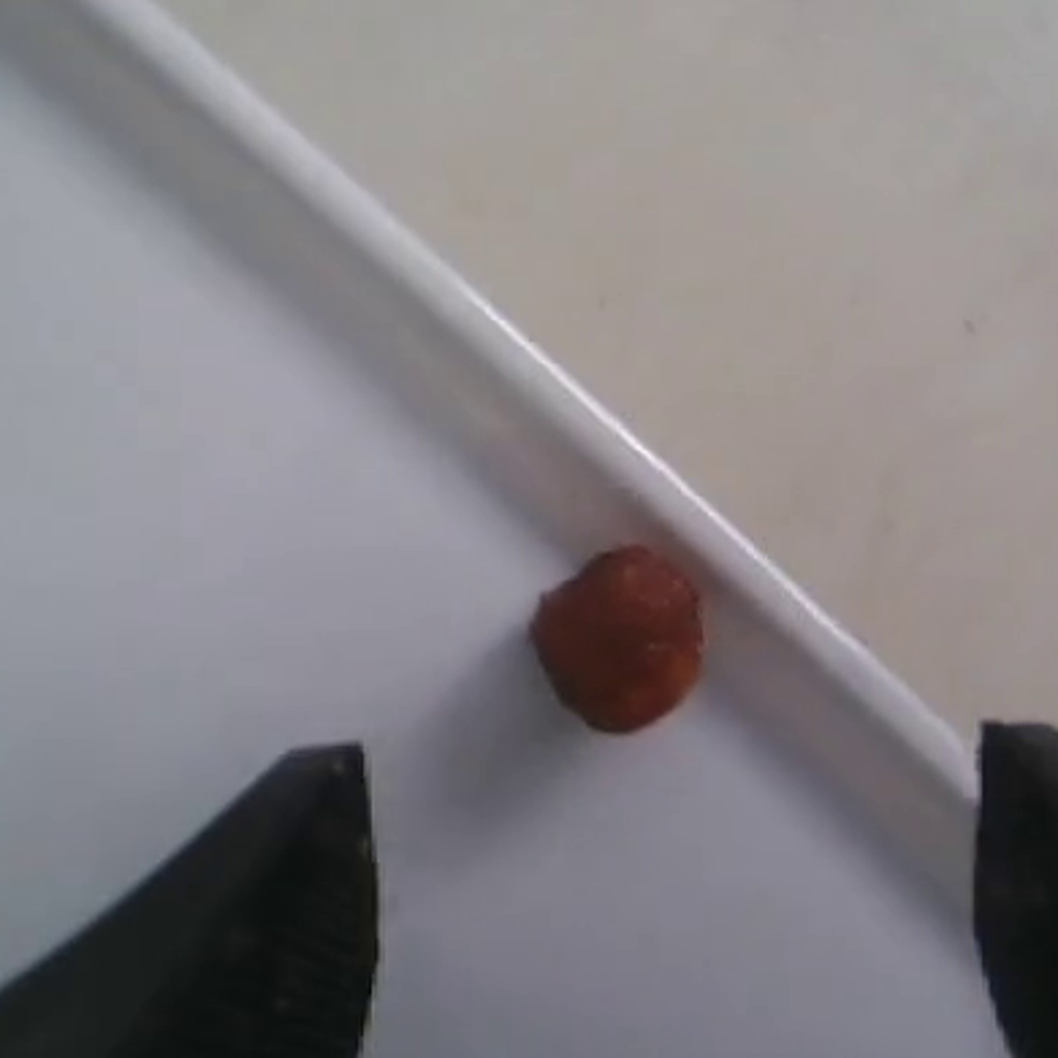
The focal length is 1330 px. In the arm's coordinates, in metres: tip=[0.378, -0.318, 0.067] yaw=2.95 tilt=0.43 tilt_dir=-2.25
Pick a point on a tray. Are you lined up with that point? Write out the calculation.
Tray: pixel (259, 481)
Where the gripper would land: (562, 711)
Offset right in the image ~ -0.042 m
Offset up in the image ~ 0.032 m
Image right, in the arm's axes = (cos(yaw), sin(yaw)) = (cos(2.95), sin(2.95)) = (-0.982, 0.190)
Image up, in the arm's axes = (-sin(yaw), cos(yaw)) = (-0.190, -0.982)
Move = offset right * image right + offset up * image up = -0.042 * (-0.982, 0.190) + 0.032 * (-0.190, -0.982) = (0.035, -0.039) m
Target = tip + move = (0.378, -0.318) + (0.035, -0.039) = (0.413, -0.357) m
Distance to move = sqrt(0.035**2 + (-0.039)**2) = 0.052 m
Lined up (within 0.02 m)? 0.052 >= 0.02, so no
